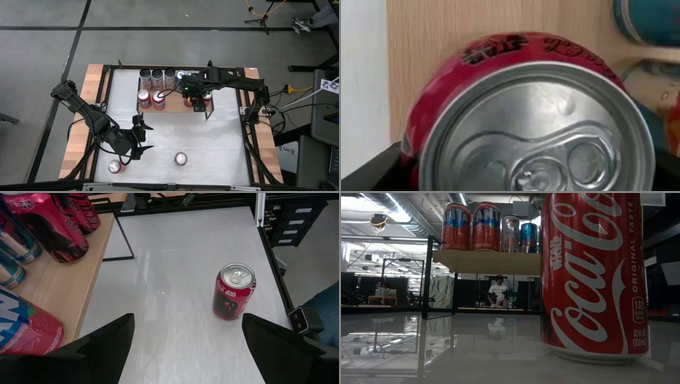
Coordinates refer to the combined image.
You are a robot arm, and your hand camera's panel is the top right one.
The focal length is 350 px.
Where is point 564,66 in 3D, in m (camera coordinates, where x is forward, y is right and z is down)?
(0.080, 0.012, -0.007)

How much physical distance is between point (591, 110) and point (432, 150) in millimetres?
39

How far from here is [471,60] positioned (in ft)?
0.284

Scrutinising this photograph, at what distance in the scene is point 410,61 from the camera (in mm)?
194

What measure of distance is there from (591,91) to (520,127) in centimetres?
1.9

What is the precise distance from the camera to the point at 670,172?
0.087 m

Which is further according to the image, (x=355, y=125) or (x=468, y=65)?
(x=355, y=125)

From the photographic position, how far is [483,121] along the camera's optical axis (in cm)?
8.0

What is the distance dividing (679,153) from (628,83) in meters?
0.056

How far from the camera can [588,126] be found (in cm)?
8.4

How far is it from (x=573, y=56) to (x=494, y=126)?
0.025 m

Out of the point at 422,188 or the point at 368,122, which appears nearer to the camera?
the point at 422,188

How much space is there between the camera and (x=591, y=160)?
85mm

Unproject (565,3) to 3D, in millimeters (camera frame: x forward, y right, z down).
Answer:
(212, 33, -55)

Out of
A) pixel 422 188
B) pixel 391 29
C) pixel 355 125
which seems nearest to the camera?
pixel 422 188

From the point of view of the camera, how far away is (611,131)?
8.5 cm

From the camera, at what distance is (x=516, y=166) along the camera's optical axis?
81 mm

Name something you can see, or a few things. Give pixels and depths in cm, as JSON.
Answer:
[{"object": "red can", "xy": [531, 178], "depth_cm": 8.2}]
